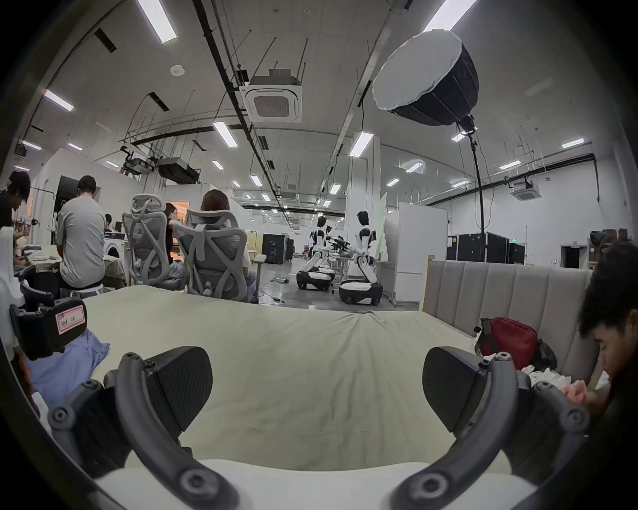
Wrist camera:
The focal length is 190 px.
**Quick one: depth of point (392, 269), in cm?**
about 322.5 cm

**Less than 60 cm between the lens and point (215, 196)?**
no

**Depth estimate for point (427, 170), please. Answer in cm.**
about 632.0 cm

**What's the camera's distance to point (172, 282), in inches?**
about 50.6 in

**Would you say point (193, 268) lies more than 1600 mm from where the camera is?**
no

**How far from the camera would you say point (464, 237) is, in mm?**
about 3506 mm

